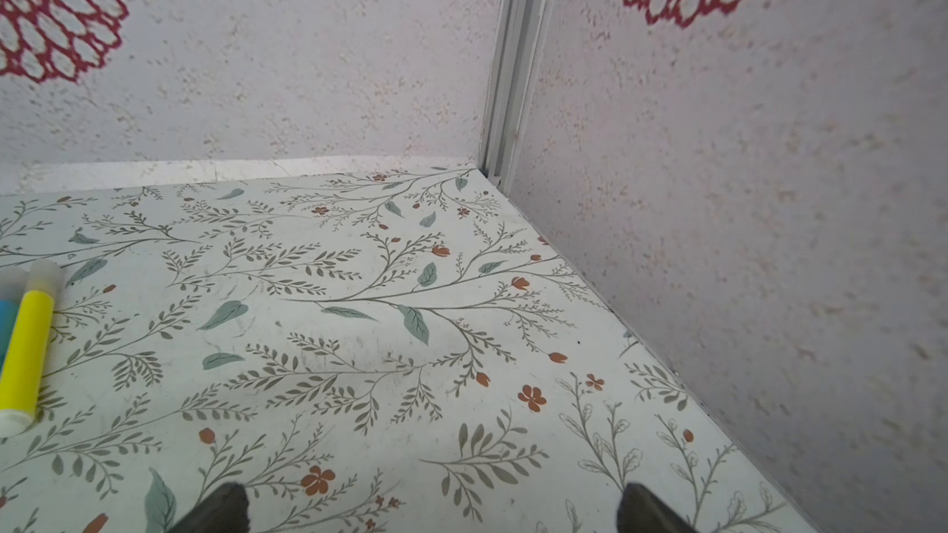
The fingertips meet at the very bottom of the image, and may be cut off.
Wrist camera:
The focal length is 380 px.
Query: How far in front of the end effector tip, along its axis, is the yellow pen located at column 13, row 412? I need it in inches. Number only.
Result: 3.2
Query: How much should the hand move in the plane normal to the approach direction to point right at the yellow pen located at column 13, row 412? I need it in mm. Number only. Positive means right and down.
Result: (-203, 46)
